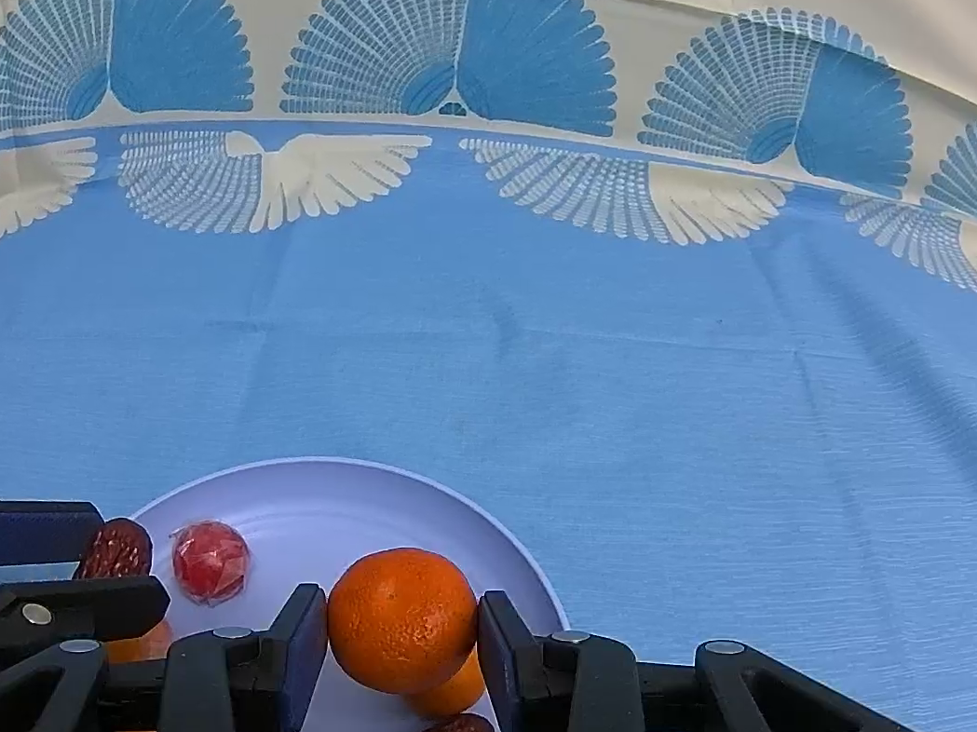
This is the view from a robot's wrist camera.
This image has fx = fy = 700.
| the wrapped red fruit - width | 3.2 centimetres. |
